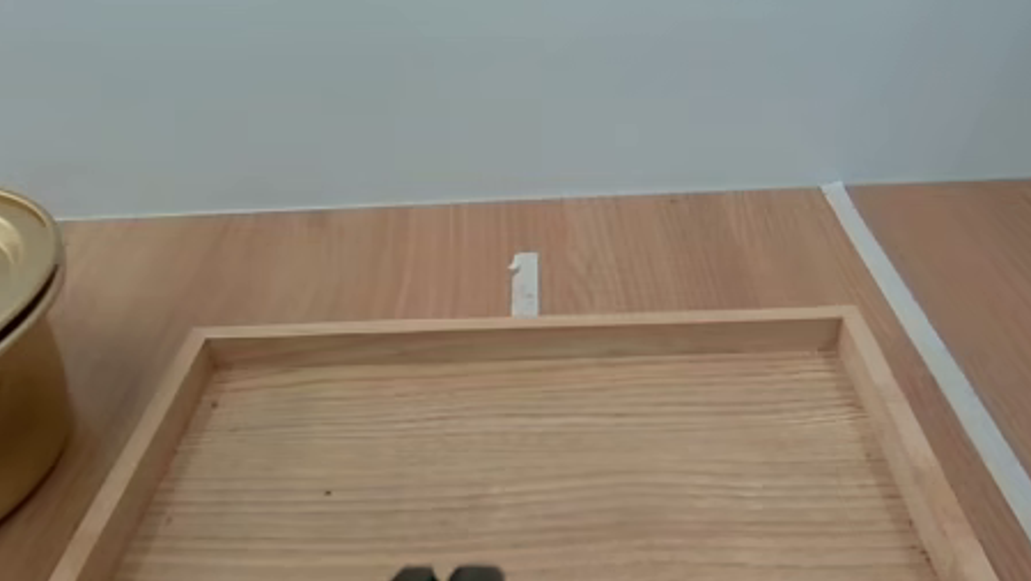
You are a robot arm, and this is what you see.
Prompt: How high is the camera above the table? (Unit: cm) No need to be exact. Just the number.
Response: 22

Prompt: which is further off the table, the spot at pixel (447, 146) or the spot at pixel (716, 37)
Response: spot at pixel (716, 37)

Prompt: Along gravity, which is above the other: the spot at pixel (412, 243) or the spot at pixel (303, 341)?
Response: spot at pixel (303, 341)

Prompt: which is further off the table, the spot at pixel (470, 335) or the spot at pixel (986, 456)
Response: spot at pixel (470, 335)

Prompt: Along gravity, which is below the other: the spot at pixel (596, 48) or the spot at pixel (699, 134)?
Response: spot at pixel (699, 134)

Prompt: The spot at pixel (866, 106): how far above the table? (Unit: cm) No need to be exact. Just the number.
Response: 4

